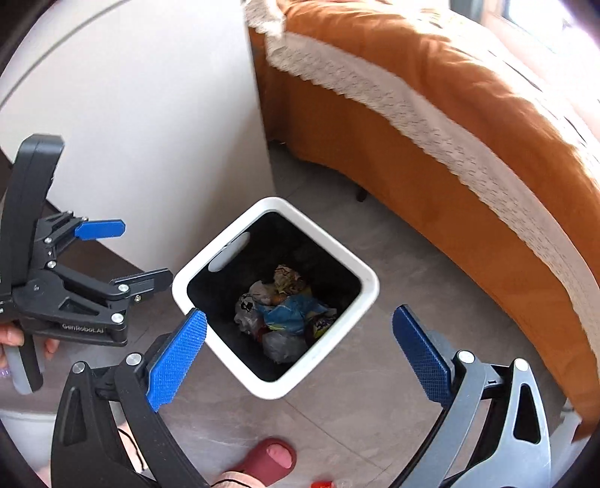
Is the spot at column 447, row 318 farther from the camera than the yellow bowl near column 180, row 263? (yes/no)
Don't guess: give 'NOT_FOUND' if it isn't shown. NOT_FOUND
I'd like the distance from the camera to the spot at column 299, row 365. (in centimeters) About 23.2 cm
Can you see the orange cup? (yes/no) No
In this picture, how far from the camera is the orange cover near column 431, row 113? (in centimeters)
Don't guess: give 'NOT_FOUND' if it isn't shown. About 26.5 cm
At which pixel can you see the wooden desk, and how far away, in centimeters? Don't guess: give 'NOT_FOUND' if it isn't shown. NOT_FOUND
